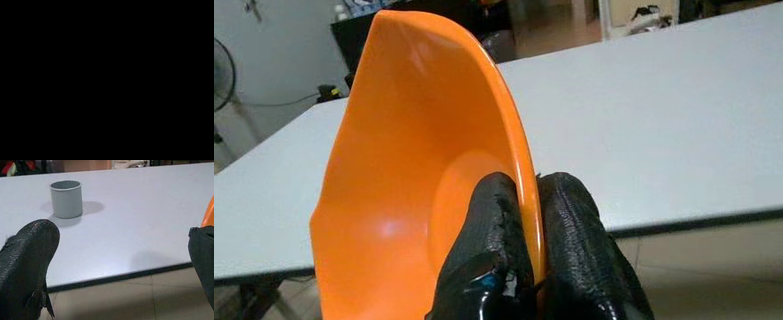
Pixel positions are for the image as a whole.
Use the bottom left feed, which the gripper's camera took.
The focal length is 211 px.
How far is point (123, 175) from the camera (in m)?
0.847
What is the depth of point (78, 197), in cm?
48.1
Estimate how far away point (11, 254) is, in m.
0.067
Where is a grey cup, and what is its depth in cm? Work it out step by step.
Location: (66, 199)
Edges: (51, 200), (81, 198)
Apparent size = √((81 − 51)² + (200 − 198)²) = 30 px
True size ≈ 6.8 cm
Distance from the camera = focal length × true size / apparent size = 211 × 6.8 / 30 = 47.8 cm
